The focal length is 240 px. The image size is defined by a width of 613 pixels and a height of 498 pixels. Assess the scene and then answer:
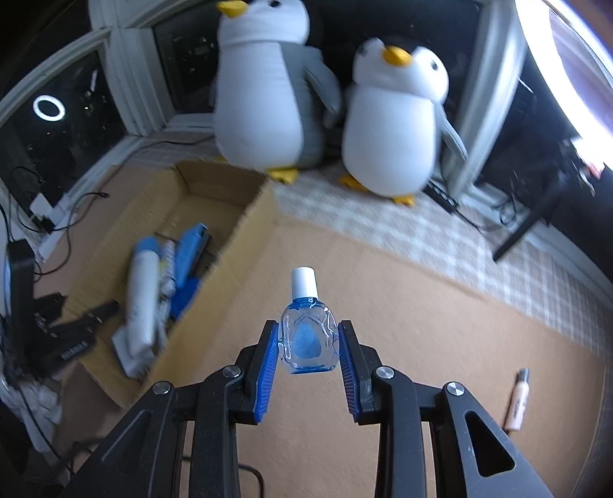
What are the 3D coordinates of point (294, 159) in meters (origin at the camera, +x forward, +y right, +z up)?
(0.301, -0.019, 0.146)

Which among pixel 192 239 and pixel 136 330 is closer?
pixel 136 330

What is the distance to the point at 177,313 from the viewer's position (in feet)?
0.679

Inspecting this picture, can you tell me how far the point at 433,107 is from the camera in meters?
0.185

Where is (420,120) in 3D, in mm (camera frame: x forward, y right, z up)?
(197, 121, 155)

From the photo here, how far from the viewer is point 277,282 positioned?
0.243m

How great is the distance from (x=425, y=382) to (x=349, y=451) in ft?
0.314

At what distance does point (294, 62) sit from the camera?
199 millimetres

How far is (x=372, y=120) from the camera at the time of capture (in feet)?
0.714

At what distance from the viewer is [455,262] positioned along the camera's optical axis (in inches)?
9.90

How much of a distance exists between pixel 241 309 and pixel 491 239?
1.146 ft

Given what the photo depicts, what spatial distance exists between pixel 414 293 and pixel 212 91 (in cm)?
41.8

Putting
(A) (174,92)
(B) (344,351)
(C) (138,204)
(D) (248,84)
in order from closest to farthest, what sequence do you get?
(B) (344,351)
(D) (248,84)
(C) (138,204)
(A) (174,92)

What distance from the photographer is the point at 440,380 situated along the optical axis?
18.5 cm

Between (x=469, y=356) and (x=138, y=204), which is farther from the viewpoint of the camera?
(x=138, y=204)

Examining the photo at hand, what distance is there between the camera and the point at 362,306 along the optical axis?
22.7 centimetres

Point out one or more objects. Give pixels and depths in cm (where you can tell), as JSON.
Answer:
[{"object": "mat", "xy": [421, 313], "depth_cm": 22.1}, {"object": "tube", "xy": [517, 400]}, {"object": "small clear dropper bottle", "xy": [307, 337]}]

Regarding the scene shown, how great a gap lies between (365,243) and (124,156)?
2.032ft
